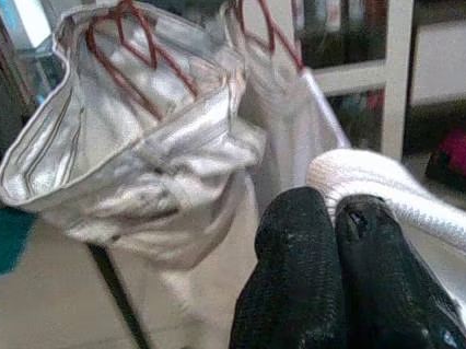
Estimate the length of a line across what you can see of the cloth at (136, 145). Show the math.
True span ~ 28.2 cm
Edges: (96, 243), (188, 23)
Apparent span = sqrt((188 - 96)**2 + (243 - 23)**2) = 238 px
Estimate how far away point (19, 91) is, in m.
0.432
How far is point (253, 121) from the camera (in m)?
0.513
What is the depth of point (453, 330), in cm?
6.1
